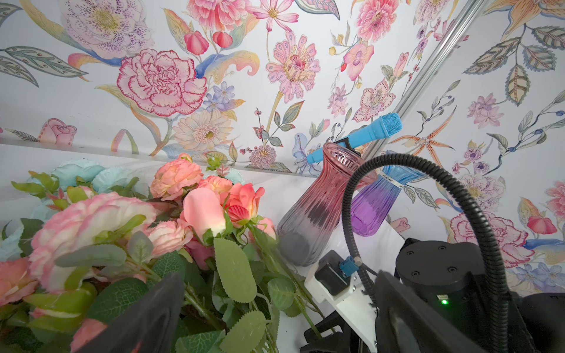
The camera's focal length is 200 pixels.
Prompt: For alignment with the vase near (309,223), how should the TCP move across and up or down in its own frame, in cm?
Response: The alignment correction needed for the vase near (309,223) in the end effector's frame is 5.2 centimetres right and 14.7 centimetres down.

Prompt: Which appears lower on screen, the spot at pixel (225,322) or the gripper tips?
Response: The spot at pixel (225,322) is lower in the image.

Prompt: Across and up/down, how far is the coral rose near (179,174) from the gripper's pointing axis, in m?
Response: The alignment correction needed for the coral rose near (179,174) in the end effector's frame is 0.140 metres left and 0.039 metres down.

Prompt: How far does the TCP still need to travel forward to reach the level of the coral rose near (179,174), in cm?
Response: Estimated 18.3 centimetres.

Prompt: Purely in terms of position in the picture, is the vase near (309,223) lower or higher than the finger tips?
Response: The vase near (309,223) is higher in the picture.

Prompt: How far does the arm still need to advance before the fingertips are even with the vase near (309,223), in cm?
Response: 21.3 centimetres from the fingertips.

